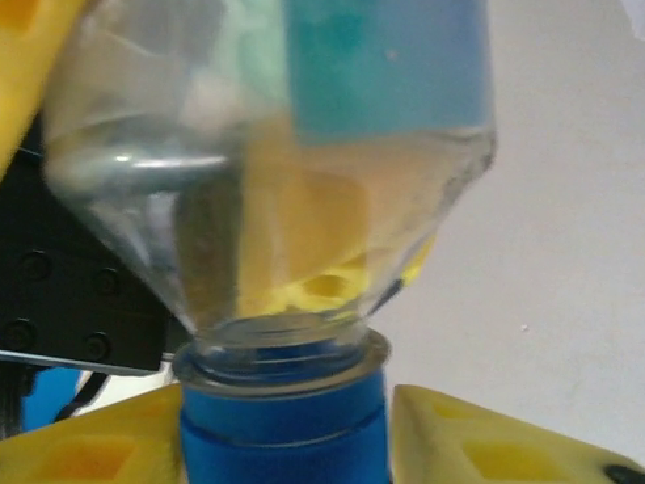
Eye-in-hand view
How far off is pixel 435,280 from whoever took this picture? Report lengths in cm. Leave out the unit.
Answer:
45.4
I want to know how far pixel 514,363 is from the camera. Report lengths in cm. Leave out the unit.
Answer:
39.2
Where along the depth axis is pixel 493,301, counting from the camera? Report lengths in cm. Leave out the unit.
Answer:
41.3
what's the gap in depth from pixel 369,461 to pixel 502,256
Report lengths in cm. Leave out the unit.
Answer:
34.4
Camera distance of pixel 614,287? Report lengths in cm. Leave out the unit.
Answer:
35.3
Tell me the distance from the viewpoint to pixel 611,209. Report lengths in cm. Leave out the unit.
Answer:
36.3
